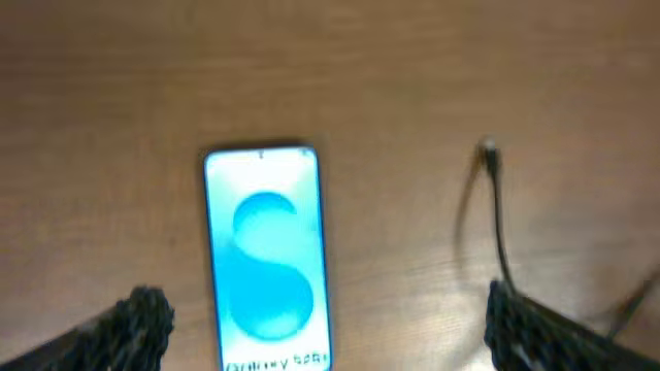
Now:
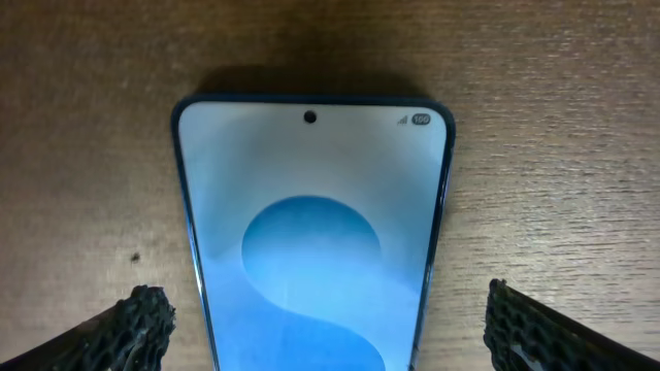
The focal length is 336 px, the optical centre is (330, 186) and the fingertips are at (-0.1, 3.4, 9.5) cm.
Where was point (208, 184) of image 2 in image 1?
[217, 190]
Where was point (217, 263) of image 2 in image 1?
[220, 234]
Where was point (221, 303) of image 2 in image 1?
[221, 261]
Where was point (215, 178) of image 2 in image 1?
[220, 187]
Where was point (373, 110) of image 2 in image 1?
[286, 150]
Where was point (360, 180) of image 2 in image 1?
[285, 181]
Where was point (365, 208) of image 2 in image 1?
[288, 194]
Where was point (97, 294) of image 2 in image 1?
[144, 271]
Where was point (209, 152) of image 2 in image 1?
[218, 176]
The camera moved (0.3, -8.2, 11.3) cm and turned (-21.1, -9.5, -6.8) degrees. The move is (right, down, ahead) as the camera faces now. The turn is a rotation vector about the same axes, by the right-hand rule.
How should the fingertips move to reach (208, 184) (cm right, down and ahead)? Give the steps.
In image 1: (217, 190)
Lens distortion: small
Corrected for the turn = (217, 190) rotated by (21.1, 9.5, 6.8) degrees = (279, 53)
Parallax in y = 53 - 184 = -131 px
Pixels from centre = 53 - 186 = -133 px
Depth = (focal length * move down - pixels from centre * move ahead) / parallax = (336 * (-8.2) - (-133) * 11.3) / (-131) = (-2755.2 - (-1502.9)) / (-131) = -1252.3 / (-131) = 9.6 cm
Right of the camera = (x - centre x) * depth / focal length = (208 - 330) * 9.6 / 336 = -3.5 cm
Down from the camera = (y - centre y) * depth / focal length = (184 - 186) * 9.6 / 336 = -0.1 cm
From the fingertips = (right, down, depth) - fingertips = (-3.5, -0.1, 9.6) - (-0.1, 3.4, 9.5) = (-3.4, -3.5, 0.1) cm
Between the fingers? no
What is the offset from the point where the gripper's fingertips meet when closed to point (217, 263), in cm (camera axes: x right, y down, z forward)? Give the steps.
In image 1: (220, 234)
Lens distortion: small
Corrected for the turn = (220, 234) rotated by (21.1, 9.5, 6.8) degrees = (280, 99)
Parallax in y = 99 - 263 = -164 px
Pixels from centre = 99 - 186 = -87 px
Depth = (focal length * move down - pixels from centre * move ahead) / parallax = (336 * (-8.2) - (-87) * 11.3) / (-164) = (-2755.2 - (-983.1)) / (-164) = -1772.1 / (-164) = 10.8 cm
Right of the camera = (x - centre x) * depth / focal length = (217 - 330) * 10.8 / 336 = -3.6 cm
Down from the camera = (y - centre y) * depth / focal length = (263 - 186) * 10.8 / 336 = 2.5 cm
From the fingertips = (right, down, depth) - fingertips = (-3.6, 2.5, 10.8) - (-0.1, 3.4, 9.5) = (-3.5, -0.9, 1.3) cm
Between the fingers? no
